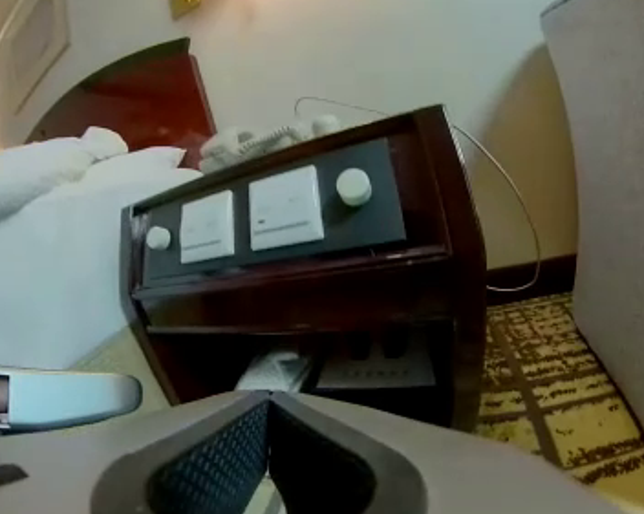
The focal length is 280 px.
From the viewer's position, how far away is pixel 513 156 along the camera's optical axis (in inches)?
25.49

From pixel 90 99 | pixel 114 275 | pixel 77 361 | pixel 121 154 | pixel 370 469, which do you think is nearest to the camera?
pixel 370 469

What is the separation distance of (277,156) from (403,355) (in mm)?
404

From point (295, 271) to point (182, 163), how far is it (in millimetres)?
737

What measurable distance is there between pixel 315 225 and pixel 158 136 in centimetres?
83.1

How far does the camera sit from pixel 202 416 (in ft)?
0.266

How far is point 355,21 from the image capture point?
1.979 ft

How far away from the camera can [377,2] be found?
22.68 inches

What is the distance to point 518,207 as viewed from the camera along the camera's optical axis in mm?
686

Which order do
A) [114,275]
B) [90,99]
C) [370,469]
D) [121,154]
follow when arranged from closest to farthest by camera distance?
[370,469] < [114,275] < [121,154] < [90,99]

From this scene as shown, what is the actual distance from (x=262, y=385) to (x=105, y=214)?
1.348 feet

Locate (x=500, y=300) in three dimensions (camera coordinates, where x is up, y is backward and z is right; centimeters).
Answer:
(-12.7, -76.3, 52.3)

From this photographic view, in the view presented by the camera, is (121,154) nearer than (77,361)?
No

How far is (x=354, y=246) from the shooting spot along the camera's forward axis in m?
0.285

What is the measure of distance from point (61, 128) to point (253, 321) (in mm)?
1430

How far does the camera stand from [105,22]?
68.7 centimetres

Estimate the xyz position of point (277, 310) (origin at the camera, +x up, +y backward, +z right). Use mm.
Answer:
(-63, -318, -51)

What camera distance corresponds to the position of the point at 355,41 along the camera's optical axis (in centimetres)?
62.3

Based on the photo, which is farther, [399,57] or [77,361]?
[399,57]

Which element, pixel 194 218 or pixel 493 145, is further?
pixel 493 145

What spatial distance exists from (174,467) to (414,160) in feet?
0.978

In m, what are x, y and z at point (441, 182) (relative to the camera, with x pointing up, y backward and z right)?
(0.071, -0.259, 0.117)

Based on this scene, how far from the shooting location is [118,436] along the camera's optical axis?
0.060m
